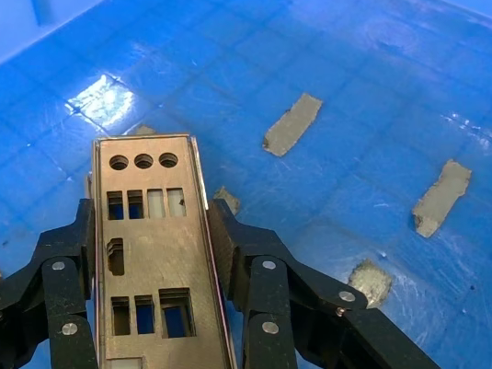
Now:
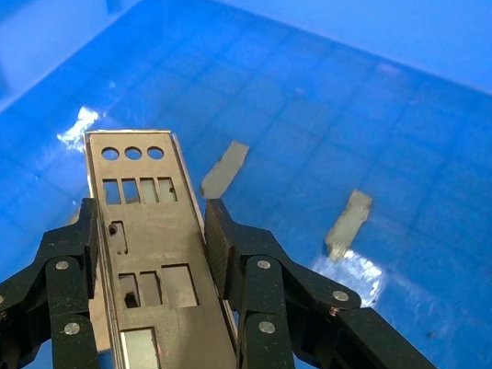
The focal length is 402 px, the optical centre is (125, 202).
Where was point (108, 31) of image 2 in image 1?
out of view
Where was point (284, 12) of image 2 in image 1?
out of view
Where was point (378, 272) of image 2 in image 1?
[477, 254]
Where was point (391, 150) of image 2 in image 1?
out of view
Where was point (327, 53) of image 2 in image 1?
[418, 10]
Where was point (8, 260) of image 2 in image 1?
[34, 197]
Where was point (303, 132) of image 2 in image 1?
[387, 91]
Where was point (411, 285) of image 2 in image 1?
out of view
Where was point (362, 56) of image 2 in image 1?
[461, 15]
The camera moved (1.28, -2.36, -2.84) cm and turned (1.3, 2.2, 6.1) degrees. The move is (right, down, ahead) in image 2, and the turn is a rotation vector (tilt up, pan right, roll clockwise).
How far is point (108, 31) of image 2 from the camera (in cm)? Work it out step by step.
In image 1: out of view, so can't triangulate
Depth by eye ≈ 30.1 cm
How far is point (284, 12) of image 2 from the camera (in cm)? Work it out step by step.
In image 1: out of view, so can't triangulate
Depth by eye ≈ 28.4 cm
